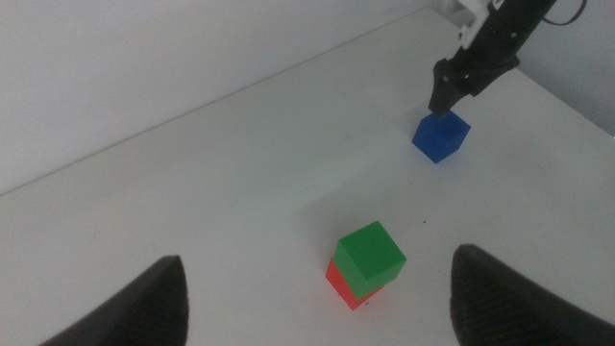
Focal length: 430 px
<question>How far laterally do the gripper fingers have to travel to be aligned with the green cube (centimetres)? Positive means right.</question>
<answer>5.5</answer>
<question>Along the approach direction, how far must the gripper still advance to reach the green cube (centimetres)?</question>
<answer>26.2</answer>
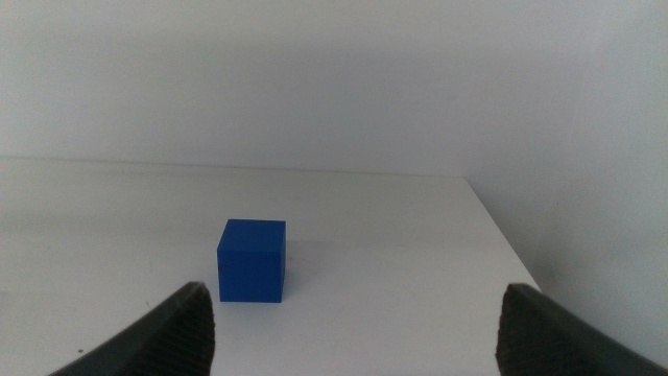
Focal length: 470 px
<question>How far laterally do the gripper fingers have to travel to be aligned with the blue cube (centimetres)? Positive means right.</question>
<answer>-7.1</answer>
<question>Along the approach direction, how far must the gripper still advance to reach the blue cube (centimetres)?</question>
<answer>23.6</answer>
